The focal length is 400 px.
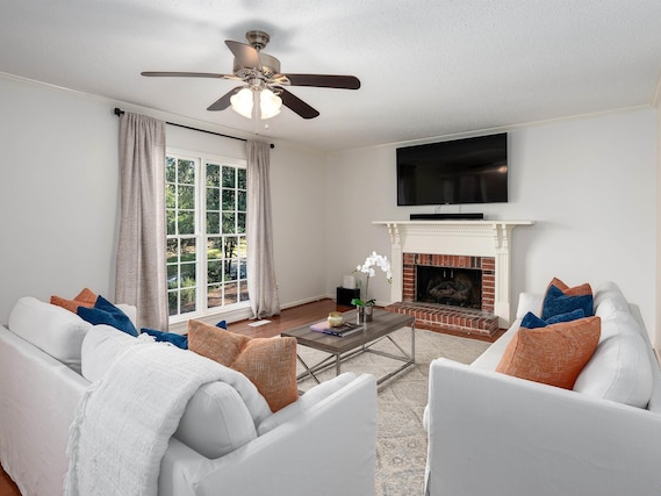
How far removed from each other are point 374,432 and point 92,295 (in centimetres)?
205

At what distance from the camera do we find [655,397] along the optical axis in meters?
1.48

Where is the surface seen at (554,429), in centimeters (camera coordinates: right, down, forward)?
(82, 67, 150)

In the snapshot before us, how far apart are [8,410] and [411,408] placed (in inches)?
93.6

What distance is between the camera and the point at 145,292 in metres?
4.17

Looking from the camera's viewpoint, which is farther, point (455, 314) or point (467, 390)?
point (455, 314)

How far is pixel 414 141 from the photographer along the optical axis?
228 inches

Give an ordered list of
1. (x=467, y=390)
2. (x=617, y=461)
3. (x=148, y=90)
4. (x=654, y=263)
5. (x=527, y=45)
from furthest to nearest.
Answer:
(x=654, y=263), (x=148, y=90), (x=527, y=45), (x=467, y=390), (x=617, y=461)

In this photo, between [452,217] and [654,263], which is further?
[452,217]

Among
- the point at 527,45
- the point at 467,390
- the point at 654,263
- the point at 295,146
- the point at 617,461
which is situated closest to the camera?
the point at 617,461

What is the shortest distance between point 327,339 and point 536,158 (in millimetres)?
3629

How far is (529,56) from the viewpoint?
2.97 meters

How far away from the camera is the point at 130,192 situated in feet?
13.1

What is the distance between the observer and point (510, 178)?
5141 millimetres

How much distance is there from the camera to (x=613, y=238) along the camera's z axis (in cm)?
449

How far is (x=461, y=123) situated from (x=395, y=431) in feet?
12.2

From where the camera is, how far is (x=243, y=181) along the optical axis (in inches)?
214

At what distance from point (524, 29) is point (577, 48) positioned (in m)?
0.57

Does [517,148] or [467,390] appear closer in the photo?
[467,390]

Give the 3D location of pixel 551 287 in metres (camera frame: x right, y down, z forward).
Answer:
(1.68, 0.30, 3.10)

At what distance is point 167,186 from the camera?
4.55 m

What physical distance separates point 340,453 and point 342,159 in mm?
5620

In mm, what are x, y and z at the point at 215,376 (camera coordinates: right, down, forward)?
(-342, 383, 1180)
